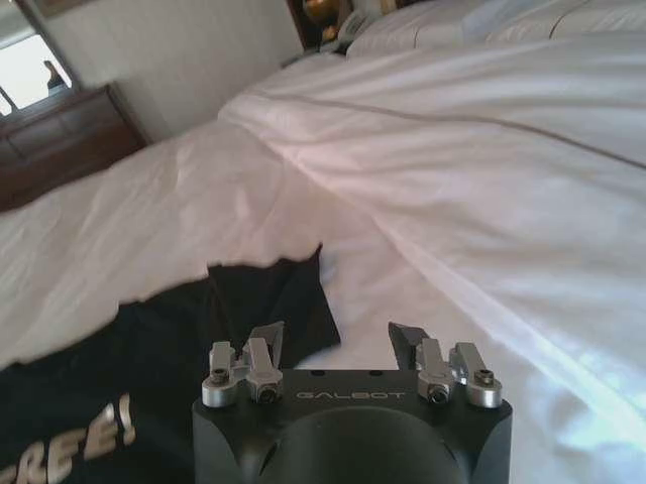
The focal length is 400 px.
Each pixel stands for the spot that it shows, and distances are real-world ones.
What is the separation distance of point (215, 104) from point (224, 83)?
0.631ft

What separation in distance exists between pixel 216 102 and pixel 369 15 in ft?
5.87

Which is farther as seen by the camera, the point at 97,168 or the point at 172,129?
the point at 172,129

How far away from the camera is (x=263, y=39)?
3.32 m

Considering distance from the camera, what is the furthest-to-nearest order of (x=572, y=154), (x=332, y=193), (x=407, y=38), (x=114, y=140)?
1. (x=114, y=140)
2. (x=407, y=38)
3. (x=332, y=193)
4. (x=572, y=154)

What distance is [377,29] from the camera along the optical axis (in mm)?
1568

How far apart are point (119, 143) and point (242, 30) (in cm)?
138.1

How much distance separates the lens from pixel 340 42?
6.677ft

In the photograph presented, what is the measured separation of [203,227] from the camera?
73.9 centimetres

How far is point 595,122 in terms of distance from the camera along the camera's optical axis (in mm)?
393

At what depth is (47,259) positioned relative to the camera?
888 millimetres

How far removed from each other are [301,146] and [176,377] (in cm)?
50.8

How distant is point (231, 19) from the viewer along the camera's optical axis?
3178mm

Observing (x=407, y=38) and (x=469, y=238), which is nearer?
(x=469, y=238)

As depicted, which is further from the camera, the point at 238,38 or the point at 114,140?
the point at 238,38

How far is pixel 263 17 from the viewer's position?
10.680ft

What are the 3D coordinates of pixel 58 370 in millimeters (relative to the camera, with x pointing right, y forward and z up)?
(-346, 519, -167)

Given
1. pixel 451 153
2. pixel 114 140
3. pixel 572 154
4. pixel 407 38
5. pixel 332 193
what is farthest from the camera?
pixel 114 140

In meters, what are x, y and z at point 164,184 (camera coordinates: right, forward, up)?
(-0.414, 1.054, 0.164)

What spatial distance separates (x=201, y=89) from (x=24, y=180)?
1483mm

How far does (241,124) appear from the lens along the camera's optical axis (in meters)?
1.31

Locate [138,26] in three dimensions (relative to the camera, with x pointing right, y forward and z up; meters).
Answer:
(-1.368, 2.976, 1.664)

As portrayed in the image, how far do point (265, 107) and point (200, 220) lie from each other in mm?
475
